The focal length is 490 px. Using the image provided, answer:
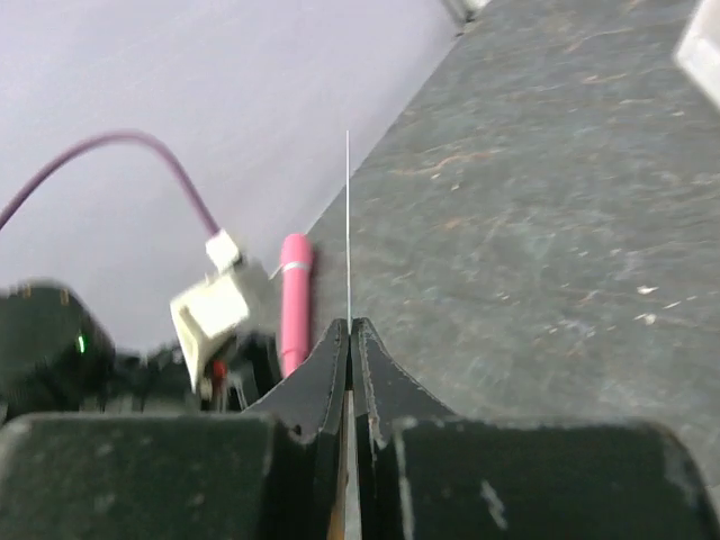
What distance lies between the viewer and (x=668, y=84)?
1.496 feet

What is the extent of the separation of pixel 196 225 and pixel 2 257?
0.261m

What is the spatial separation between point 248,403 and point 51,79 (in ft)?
1.865

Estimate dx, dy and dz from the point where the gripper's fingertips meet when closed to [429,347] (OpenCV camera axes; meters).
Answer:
(0.071, 0.059, 0.334)

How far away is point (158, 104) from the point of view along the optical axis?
0.682m

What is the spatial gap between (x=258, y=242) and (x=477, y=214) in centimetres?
41.7

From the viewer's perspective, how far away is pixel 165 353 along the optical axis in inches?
12.70

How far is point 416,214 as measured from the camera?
0.611 meters

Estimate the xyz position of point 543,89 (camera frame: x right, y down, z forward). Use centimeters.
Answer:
(21.7, -21.3, 57.3)

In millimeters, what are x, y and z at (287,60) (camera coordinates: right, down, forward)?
(-112, -323, 745)

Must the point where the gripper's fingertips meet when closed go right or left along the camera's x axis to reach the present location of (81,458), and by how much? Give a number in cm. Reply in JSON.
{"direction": "left", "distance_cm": 1.6}

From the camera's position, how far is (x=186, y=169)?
2.397 ft

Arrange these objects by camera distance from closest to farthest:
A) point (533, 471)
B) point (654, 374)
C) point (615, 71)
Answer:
point (533, 471) → point (654, 374) → point (615, 71)

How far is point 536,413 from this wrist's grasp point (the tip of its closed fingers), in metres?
0.281

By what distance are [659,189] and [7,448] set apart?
470 mm

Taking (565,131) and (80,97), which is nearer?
(565,131)

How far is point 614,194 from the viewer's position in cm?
43.3

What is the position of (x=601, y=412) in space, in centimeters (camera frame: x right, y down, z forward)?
(17.2, 10.1, 34.5)

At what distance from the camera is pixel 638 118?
1.506 ft

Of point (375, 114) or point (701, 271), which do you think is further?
point (375, 114)

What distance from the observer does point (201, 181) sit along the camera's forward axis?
2.451ft

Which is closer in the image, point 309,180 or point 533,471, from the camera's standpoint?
point 533,471

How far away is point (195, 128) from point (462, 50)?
42.7 centimetres

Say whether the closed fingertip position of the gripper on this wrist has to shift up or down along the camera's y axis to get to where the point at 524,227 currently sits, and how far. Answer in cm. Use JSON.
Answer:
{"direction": "up", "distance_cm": 5.9}

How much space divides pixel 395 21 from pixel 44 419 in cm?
88.2

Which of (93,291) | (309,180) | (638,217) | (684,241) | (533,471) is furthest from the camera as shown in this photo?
(309,180)

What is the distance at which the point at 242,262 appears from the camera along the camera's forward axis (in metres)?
0.288
